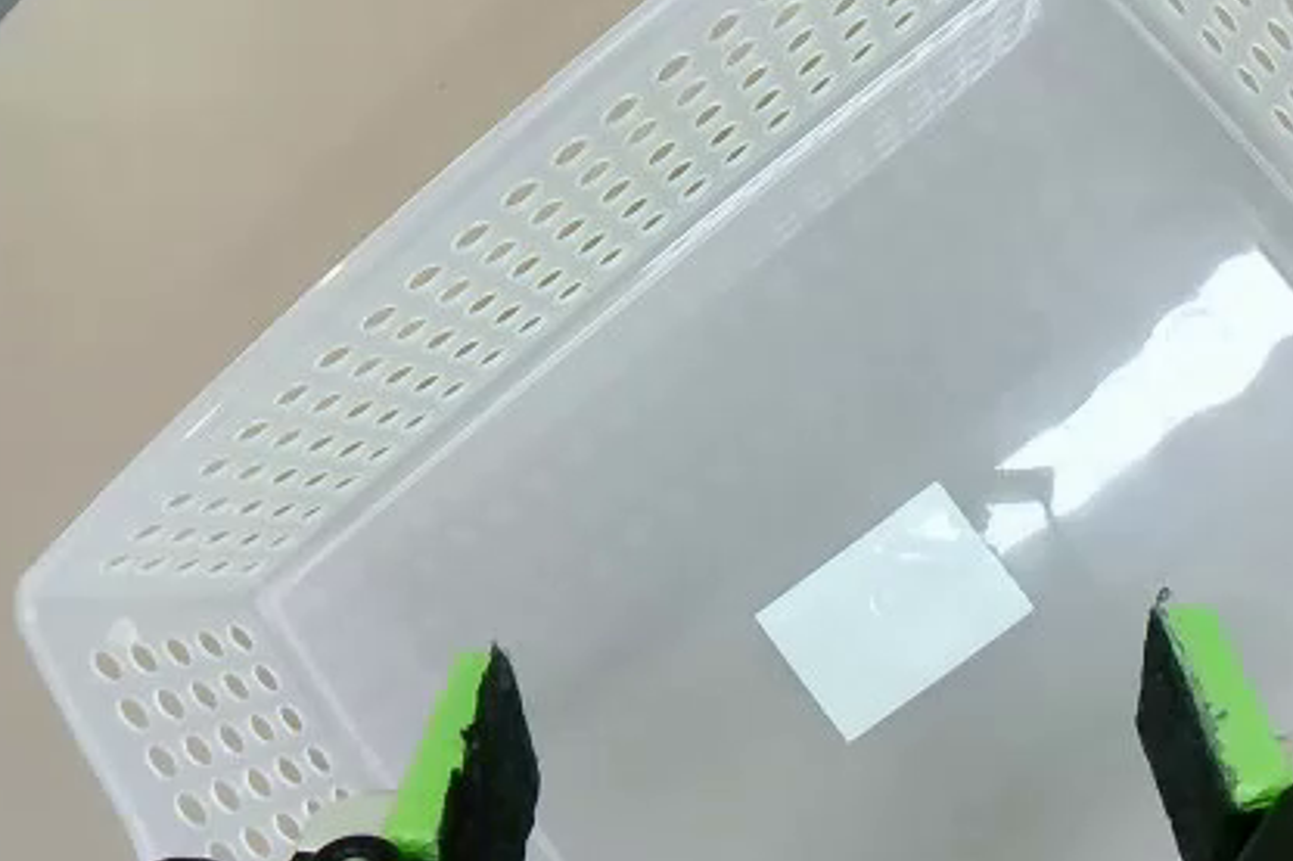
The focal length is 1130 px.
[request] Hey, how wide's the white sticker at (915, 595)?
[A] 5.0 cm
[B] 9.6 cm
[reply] [A]
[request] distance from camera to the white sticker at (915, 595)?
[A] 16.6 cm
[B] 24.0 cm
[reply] [B]
